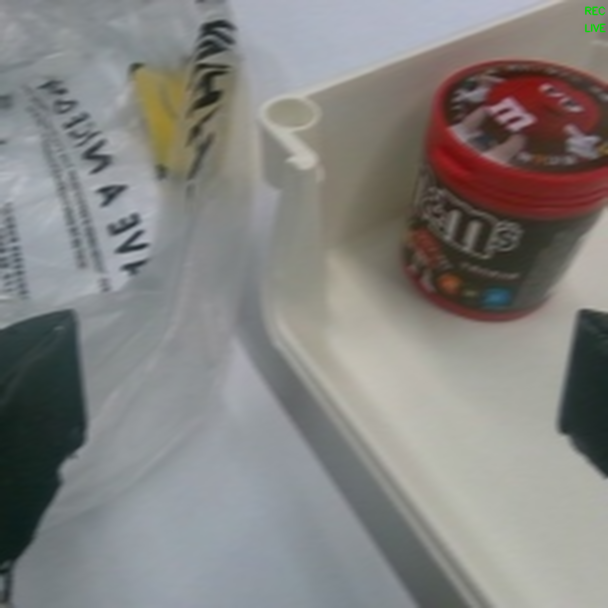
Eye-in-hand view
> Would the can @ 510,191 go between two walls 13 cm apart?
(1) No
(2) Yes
(2) Yes
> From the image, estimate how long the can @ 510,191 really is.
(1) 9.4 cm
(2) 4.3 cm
(1) 9.4 cm
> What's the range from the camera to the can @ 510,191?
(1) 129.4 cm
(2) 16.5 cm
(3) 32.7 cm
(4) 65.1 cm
(2) 16.5 cm
